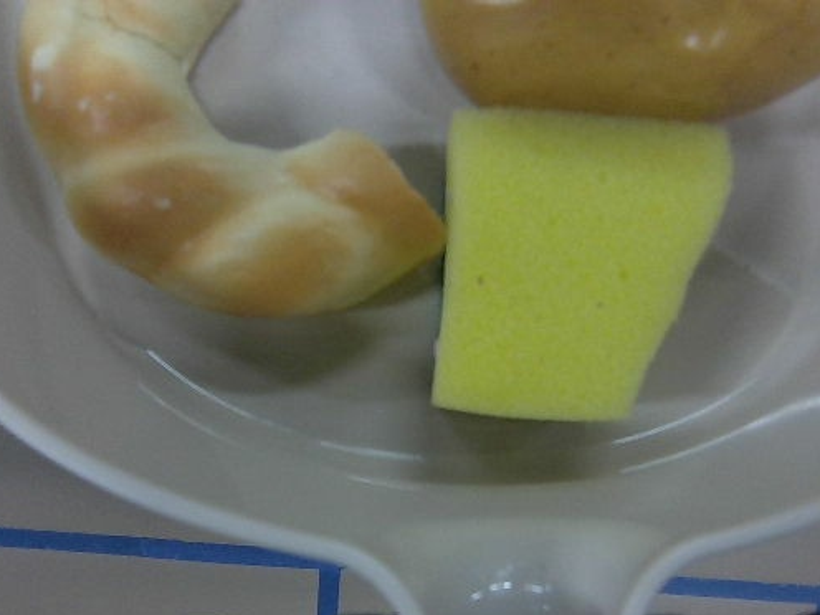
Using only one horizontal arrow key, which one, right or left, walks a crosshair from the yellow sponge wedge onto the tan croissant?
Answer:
Left
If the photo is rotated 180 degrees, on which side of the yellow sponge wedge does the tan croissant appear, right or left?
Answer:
Right
